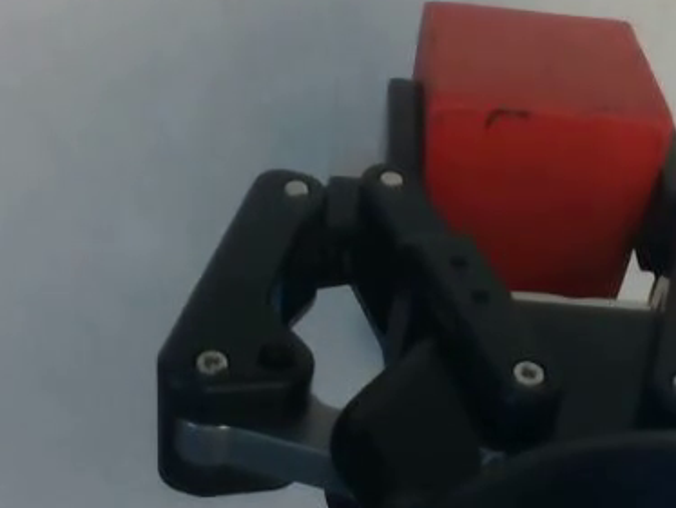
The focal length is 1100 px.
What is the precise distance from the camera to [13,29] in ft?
1.33

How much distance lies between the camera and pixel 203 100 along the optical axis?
414mm

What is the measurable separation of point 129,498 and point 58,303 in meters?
0.12

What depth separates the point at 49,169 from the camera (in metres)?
0.44

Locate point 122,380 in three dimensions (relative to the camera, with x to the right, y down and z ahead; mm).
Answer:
(-96, 57, 498)

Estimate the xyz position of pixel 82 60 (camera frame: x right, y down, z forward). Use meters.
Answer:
(-0.092, -0.070, 0.409)

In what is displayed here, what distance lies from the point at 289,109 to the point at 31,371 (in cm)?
17.9

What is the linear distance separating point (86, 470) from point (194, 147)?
0.628 ft

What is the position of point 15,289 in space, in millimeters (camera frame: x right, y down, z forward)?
(-135, 15, 473)

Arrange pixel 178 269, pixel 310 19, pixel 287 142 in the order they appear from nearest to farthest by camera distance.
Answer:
pixel 310 19, pixel 287 142, pixel 178 269

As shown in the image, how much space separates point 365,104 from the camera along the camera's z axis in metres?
0.41

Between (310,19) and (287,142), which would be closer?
(310,19)

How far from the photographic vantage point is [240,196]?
43.8 centimetres

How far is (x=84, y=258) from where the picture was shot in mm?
461

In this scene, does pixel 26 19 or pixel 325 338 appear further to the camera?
pixel 325 338

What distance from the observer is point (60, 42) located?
406 millimetres

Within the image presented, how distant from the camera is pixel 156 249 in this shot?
0.46 meters

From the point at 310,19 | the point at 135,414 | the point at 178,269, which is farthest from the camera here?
the point at 135,414

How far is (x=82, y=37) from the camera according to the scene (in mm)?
403

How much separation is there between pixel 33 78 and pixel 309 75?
101 mm

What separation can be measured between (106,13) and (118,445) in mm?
215

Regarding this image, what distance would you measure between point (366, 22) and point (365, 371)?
0.532 feet
